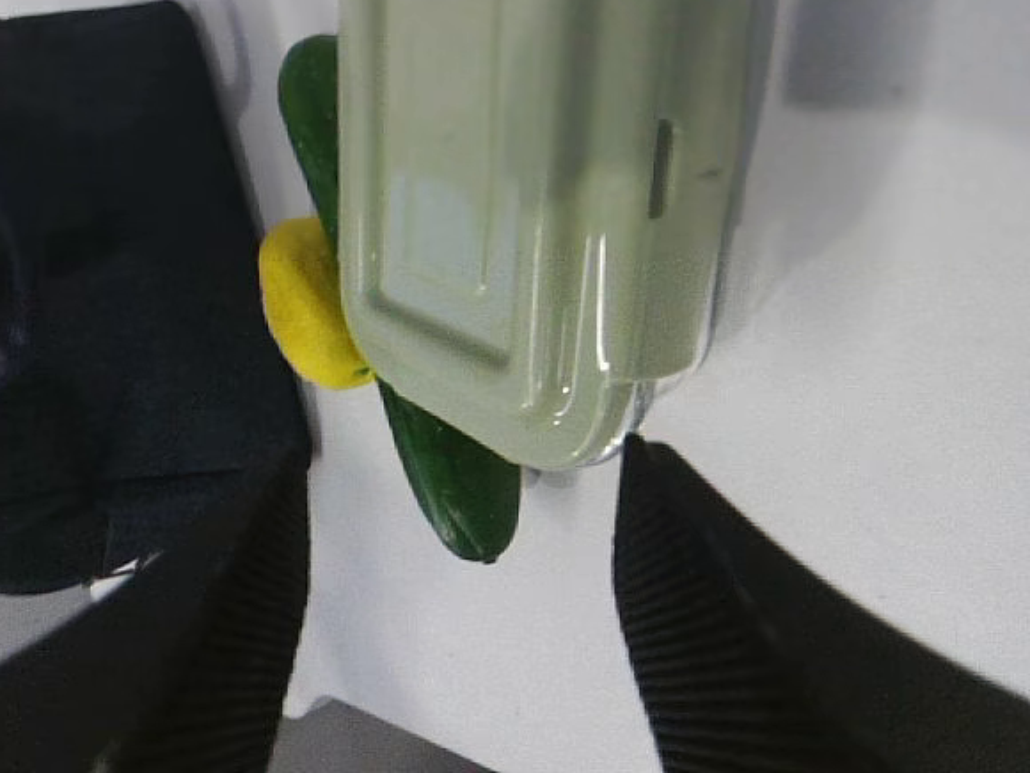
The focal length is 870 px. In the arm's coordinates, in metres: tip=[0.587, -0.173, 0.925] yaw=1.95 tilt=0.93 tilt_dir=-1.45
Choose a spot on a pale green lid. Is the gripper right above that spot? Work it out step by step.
Pale green lid: at (542, 75)
Going straight down, the gripper lands at: (861, 360)
Error right in the image ≈ -0.035 m
Error up in the image ≈ 0.060 m
Image right, in the arm's axes = (cos(yaw), sin(yaw)) = (cos(1.95), sin(1.95)) = (-0.370, 0.929)
Image up, in the arm's axes = (-sin(yaw), cos(yaw)) = (-0.929, -0.370)
Move = error right × image right + error up × image up = -0.035 × (-0.370, 0.929) + 0.060 × (-0.929, -0.370) = (-0.043, -0.055) m
Goal = tip + move = (0.587, -0.173) + (-0.043, -0.055) = (0.544, -0.228) m
Length of the move = √((-0.043)² + (-0.055)²) = 0.070 m
Lined up (within 0.02 m)? 0.070 ≥ 0.02, so no
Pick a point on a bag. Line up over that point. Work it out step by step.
Bag: at (93, 381)
Going straight down, the gripper lands at: (861, 360)
Error right in the image ≈ -0.262 m
Error up in the image ≈ -0.050 m
Image right, in the arm's axes = (cos(yaw), sin(yaw)) = (cos(1.95), sin(1.95)) = (-0.370, 0.929)
Image up, in the arm's axes = (-sin(yaw), cos(yaw)) = (-0.929, -0.370)
Move = error right × image right + error up × image up = -0.262 × (-0.370, 0.929) + (-0.050) × (-0.929, -0.370) = (0.143, -0.225) m
Goal = tip + move = (0.587, -0.173) + (0.143, -0.225) = (0.730, -0.398) m
Length of the move = √(0.143² + (-0.225)²) = 0.267 m
Lined up before the move (within 0.02 m)? 0.267 ≥ 0.02, so no
